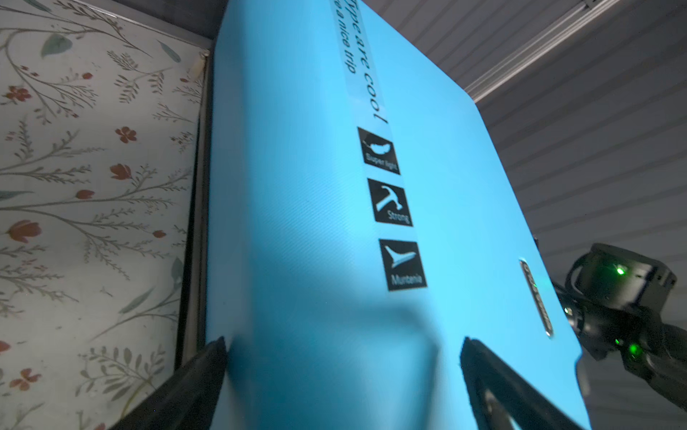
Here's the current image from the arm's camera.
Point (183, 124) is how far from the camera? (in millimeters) I'd estimate 282 mm.
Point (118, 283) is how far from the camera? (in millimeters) I'd estimate 203 mm.
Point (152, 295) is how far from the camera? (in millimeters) I'd estimate 214 mm.
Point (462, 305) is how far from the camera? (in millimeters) I'd estimate 124 mm.
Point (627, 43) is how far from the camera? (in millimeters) I'd estimate 503 mm.
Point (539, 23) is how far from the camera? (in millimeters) I'd estimate 555 mm.
